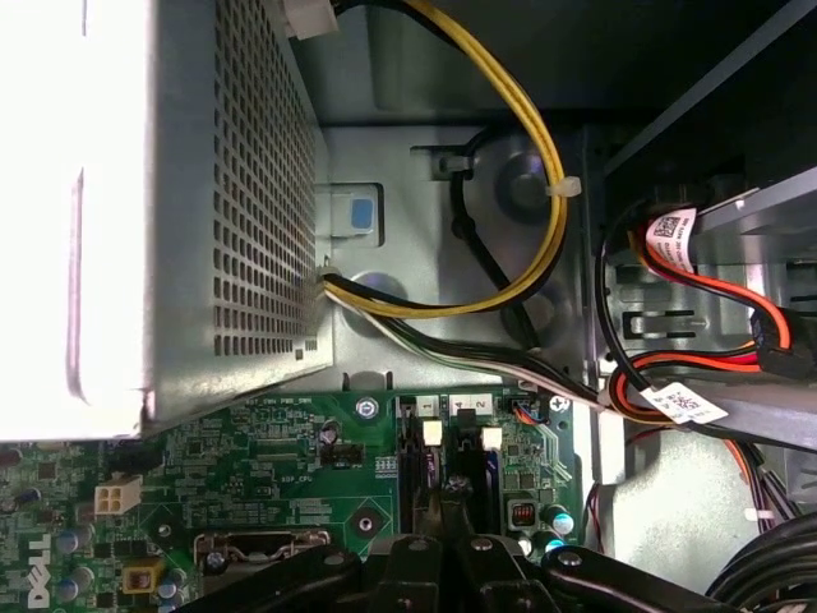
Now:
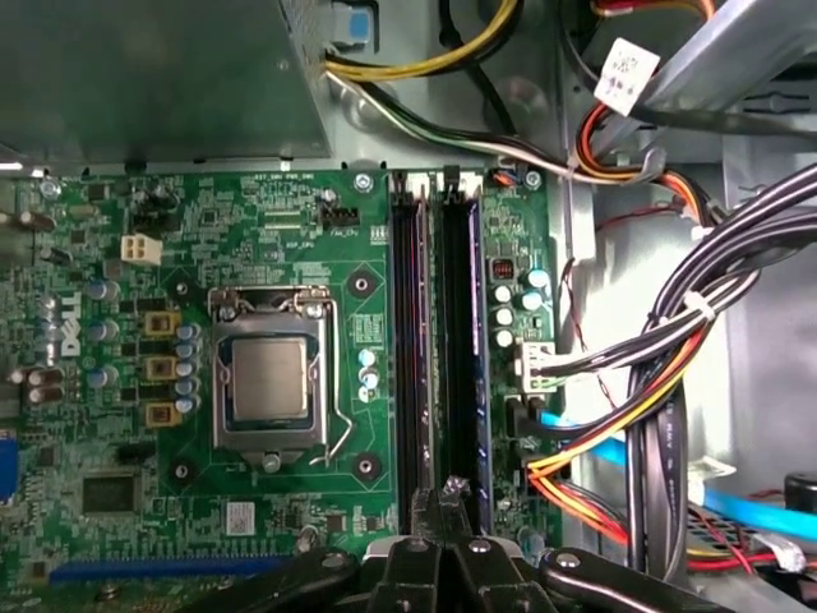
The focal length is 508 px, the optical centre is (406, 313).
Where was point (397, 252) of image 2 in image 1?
[405, 488]
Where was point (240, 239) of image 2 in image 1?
[229, 473]
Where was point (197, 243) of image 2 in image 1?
[181, 477]
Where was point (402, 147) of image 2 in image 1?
[411, 357]
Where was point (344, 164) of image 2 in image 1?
[345, 377]
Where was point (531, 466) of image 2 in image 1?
out of view
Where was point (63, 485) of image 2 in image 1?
out of view
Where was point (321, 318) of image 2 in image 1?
hidden
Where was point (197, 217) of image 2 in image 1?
[181, 448]
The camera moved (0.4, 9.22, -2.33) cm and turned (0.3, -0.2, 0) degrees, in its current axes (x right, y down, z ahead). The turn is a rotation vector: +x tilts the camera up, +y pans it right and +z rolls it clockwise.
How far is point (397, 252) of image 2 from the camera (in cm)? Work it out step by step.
In image 1: (405, 488)
Lens distortion: small
Without the rotation = (405, 488) rotated by (-0.3, 0.2, 0) degrees = (407, 491)
Shift in y = 491 − 252 = 239 px
Pixels from centre = 491 − 313 = 178 px
Depth = (focal length × move down − pixels from centre × move ahead) / shift = (508 × 9.22 − 178 × (-2.33)) / 239 = (4683.76 − (-414.74)) / 239 = 5098.5 / 239 = 21.3 cm
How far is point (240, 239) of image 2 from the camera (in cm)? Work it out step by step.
In image 1: (229, 473)
Lens distortion: small
Without the rotation = (229, 473) rotated by (-0.3, 0.2, 0) degrees = (231, 476)
Shift in y = 476 − 239 = 237 px
Pixels from centre = 476 − 313 = 163 px
Depth = (focal length × move down − pixels from centre × move ahead) / shift = (508 × 9.22 − 163 × (-2.33)) / 237 = (4683.76 − (-379.79)) / 237 = 5063.55 / 237 = 21.4 cm
